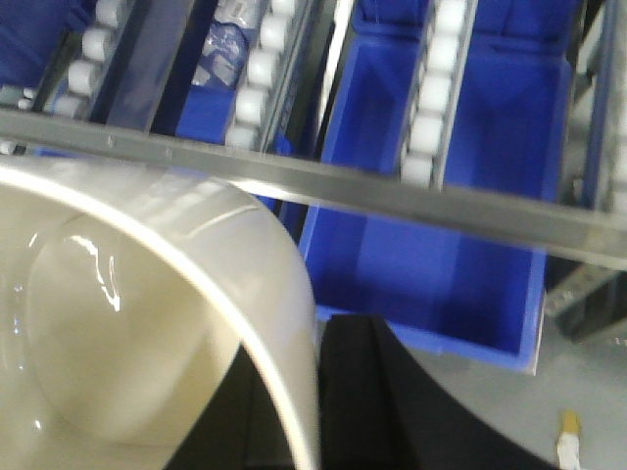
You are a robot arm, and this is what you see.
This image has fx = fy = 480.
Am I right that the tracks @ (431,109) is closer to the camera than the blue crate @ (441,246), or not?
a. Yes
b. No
a.
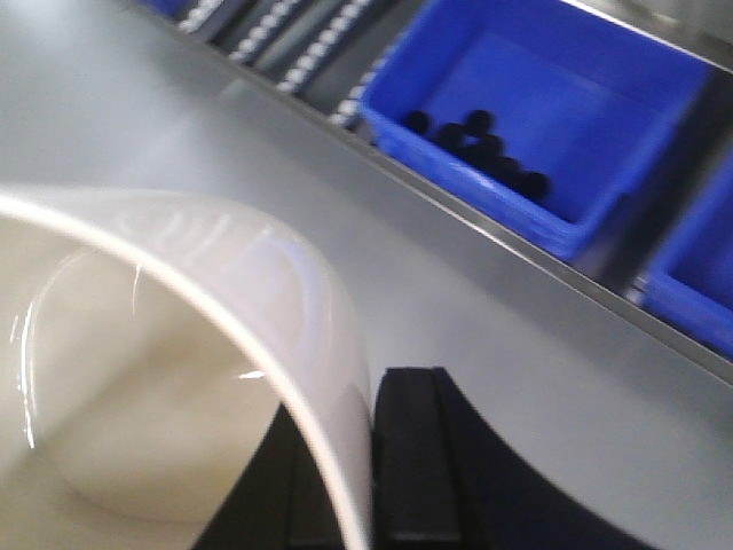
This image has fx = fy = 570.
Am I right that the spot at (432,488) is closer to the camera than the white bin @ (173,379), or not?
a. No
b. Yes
b.
